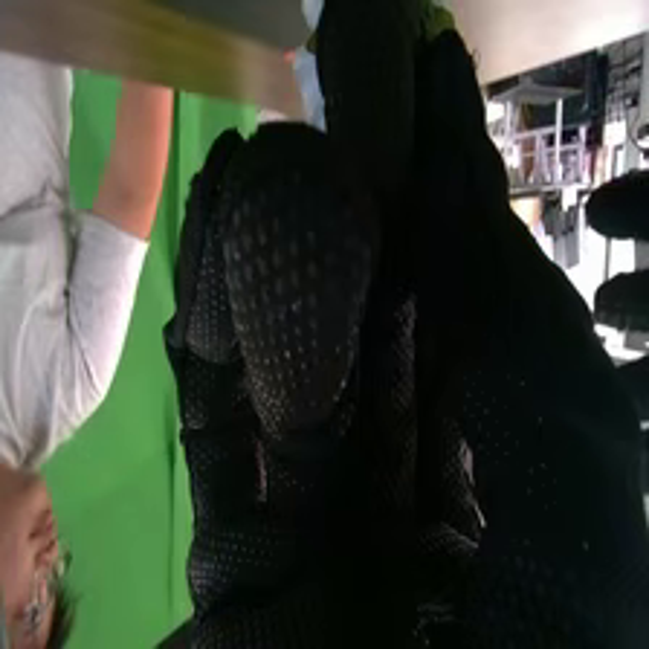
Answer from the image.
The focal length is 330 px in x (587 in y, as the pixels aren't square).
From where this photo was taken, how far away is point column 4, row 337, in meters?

0.491

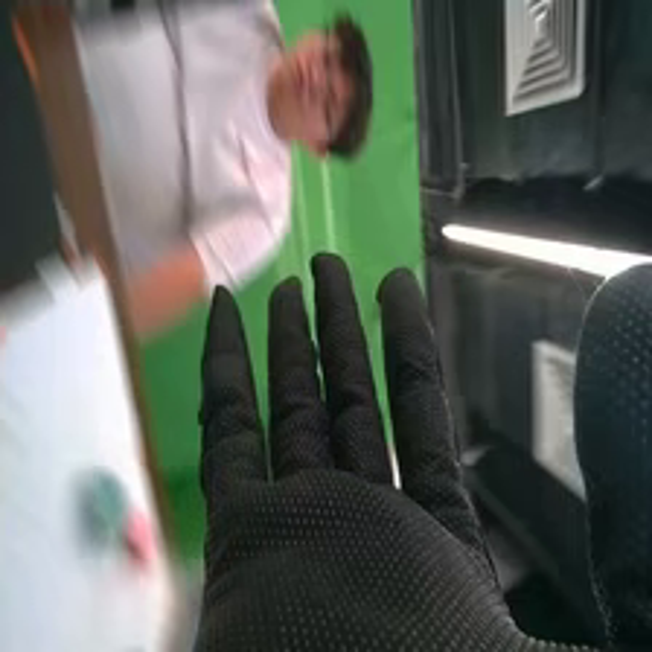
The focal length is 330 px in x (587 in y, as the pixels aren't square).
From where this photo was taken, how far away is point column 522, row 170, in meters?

2.004

